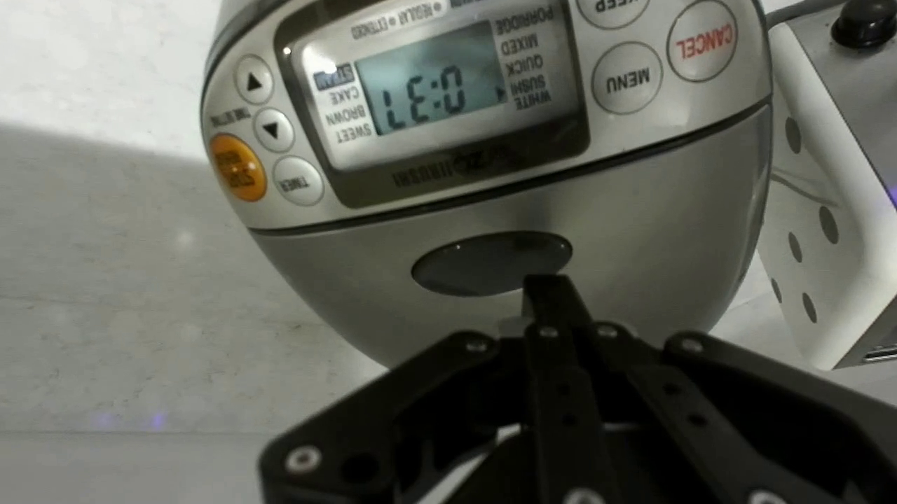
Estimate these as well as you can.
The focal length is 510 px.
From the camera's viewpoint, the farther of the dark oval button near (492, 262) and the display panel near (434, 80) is the dark oval button.
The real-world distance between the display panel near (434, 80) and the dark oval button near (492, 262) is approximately 6.8 cm.
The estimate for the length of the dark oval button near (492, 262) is 6.0 cm.
